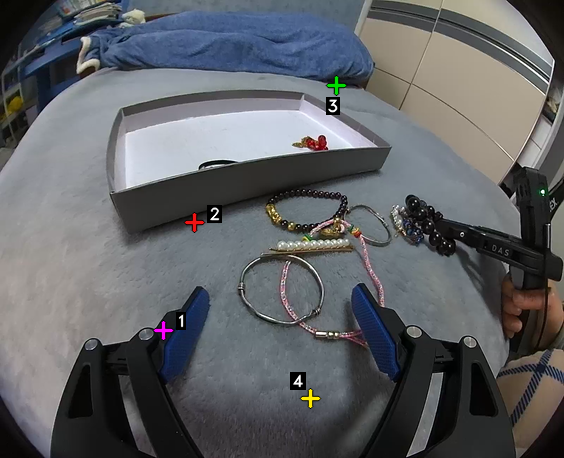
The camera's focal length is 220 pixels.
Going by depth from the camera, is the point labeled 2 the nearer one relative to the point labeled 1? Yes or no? no
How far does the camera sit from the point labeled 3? 80.6 centimeters
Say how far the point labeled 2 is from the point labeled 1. 8.4 centimeters
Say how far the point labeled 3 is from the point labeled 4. 107.5 centimeters
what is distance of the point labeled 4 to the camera 8.3 centimeters
